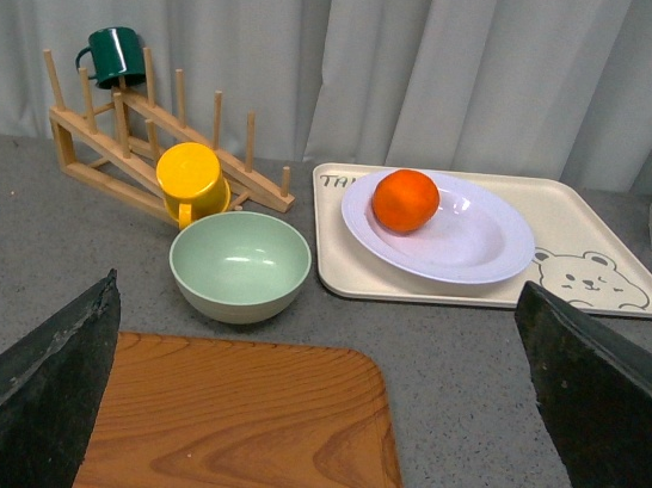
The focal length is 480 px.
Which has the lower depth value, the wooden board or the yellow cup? the wooden board
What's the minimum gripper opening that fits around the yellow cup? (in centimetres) 6.4 centimeters
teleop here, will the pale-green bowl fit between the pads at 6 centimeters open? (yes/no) no
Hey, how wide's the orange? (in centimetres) 7.9 centimeters
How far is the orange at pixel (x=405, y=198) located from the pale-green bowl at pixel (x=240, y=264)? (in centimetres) 20.6 centimeters
